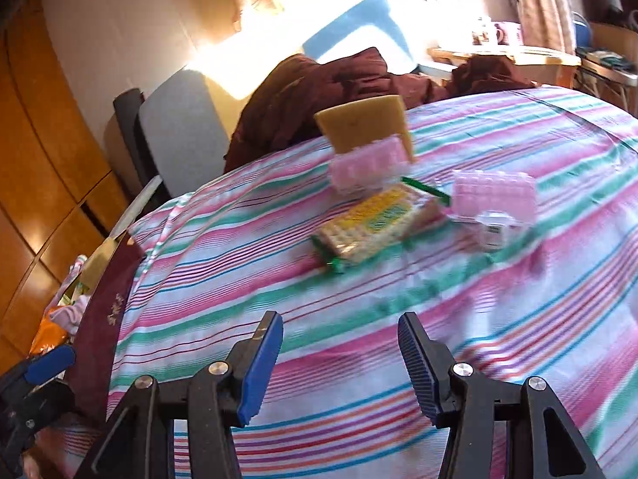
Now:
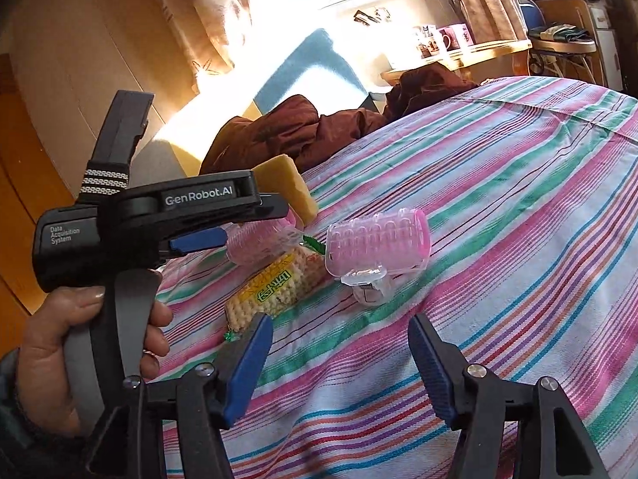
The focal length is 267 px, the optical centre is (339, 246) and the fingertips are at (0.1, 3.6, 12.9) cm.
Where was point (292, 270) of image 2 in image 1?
[406, 204]
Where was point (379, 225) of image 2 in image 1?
[504, 180]
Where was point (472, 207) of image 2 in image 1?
[554, 189]
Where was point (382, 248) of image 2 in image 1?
[507, 200]
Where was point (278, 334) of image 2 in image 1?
[391, 266]
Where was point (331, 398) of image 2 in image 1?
[482, 325]
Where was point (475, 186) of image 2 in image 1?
[554, 173]
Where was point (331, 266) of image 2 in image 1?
[457, 207]
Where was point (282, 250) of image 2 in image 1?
[380, 186]
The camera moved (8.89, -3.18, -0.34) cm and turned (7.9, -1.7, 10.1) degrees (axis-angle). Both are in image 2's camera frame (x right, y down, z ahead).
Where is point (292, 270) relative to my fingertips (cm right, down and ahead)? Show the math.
Match in image 1: (406, 204)
Lens distortion: small
Without the rotation = (406, 204) rotated by (-7.9, 1.7, -10.1) degrees = (408, 229)
Disparity in x = 408 - 292 = 116 px
Pixels from centre = 408 - 339 = 69 px
Depth = (focal length * move right - pixels from centre * move ahead) / disparity = (267 * 8.89 - 69 * (-0.34)) / 116 = (2373.63 - (-23.46)) / 116 = 2397.09 / 116 = 20.7 cm
Right of the camera = (x - centre x) * depth / focal length = (292 - 339) * 20.7 / 267 = -3.6 cm
Down from the camera = (y - centre y) * depth / focal length = (270 - 246) * 20.7 / 267 = 1.9 cm
From the fingertips = (right, down, depth) - fingertips = (-3.6, 1.9, 20.7) - (0.1, 3.6, 12.9) = (-3.7, -1.7, 7.8) cm
If I closed now, would that point be between the fingertips? no
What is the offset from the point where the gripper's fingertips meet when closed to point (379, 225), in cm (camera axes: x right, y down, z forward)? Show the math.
Match in image 1: (504, 180)
Lens distortion: too large to triangulate
Depth: about 16.4 cm
Right of the camera = (x - centre x) * depth / focal length = (379 - 339) * 16.4 / 267 = 2.5 cm
Down from the camera = (y - centre y) * depth / focal length = (225 - 246) * 16.4 / 267 = -1.3 cm
From the fingertips = (right, down, depth) - fingertips = (2.5, -1.3, 16.4) - (0.1, 3.6, 12.9) = (2.4, -4.9, 3.5) cm
If I closed now, would that point be between the fingertips? no
